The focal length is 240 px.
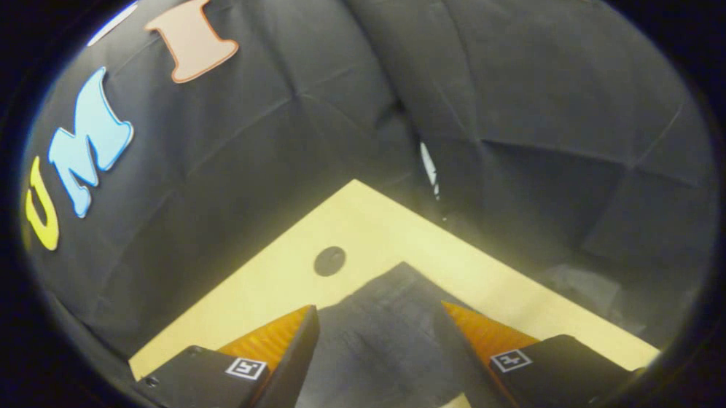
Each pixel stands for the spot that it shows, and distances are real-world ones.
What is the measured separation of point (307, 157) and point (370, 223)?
0.318 meters

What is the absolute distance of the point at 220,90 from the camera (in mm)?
417

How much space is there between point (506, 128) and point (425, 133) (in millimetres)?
214

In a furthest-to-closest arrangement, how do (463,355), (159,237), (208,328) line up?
(159,237), (208,328), (463,355)

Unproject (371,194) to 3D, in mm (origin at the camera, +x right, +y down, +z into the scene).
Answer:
(16, -21, 435)

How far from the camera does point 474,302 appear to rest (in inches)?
8.65

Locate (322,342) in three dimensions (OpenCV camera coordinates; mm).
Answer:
(-50, 188, 243)

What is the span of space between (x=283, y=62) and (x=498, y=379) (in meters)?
0.645

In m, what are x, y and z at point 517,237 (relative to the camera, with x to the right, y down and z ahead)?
(0.414, 0.090, 0.541)

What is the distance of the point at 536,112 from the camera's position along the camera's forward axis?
0.309 metres

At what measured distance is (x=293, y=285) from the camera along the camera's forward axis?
33.7cm

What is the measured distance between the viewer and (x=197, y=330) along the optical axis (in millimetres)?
328

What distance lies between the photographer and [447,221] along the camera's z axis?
756 millimetres

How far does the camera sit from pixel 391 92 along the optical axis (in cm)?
58.3

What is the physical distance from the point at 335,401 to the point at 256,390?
8.40 inches

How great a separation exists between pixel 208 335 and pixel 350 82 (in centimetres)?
70.8

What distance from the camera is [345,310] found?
10.61 inches

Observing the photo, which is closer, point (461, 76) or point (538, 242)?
point (461, 76)

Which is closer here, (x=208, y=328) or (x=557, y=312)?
(x=557, y=312)

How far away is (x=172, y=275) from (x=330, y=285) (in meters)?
0.577

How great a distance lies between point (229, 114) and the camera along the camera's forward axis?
1.500ft

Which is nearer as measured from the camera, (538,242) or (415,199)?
(538,242)

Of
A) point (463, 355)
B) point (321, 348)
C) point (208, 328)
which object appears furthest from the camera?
point (208, 328)
